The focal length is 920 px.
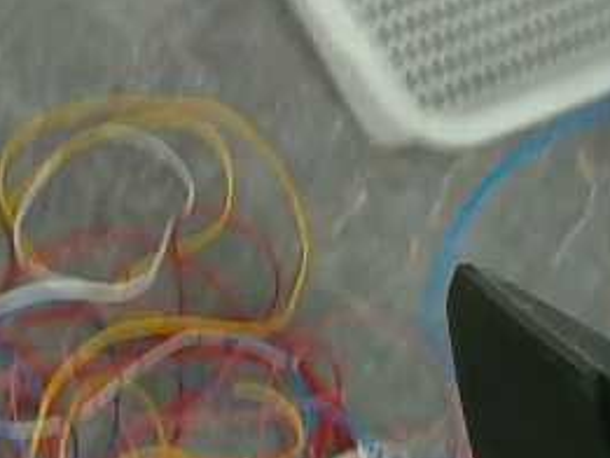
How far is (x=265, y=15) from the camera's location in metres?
0.531

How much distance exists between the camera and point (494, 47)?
55.6 cm

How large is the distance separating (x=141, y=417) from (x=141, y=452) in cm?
1.7

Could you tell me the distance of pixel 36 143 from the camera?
1.547ft

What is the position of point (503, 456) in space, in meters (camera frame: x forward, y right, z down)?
(0.129, 0.026, 0.031)

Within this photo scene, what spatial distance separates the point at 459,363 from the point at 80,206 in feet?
1.147

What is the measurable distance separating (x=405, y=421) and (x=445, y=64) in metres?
0.207

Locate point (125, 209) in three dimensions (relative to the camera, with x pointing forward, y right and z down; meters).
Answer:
(0.473, -0.095, -0.011)

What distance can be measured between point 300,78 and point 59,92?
0.447 feet

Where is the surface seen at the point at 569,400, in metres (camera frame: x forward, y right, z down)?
(0.107, 0.029, 0.019)

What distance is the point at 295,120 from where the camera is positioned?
514 millimetres

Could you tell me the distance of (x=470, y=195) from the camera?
0.526m

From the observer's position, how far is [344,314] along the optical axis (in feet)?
1.593

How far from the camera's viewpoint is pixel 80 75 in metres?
0.490

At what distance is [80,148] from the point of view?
0.477 m

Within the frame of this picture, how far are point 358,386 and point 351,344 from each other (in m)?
0.021

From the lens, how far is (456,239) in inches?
20.30
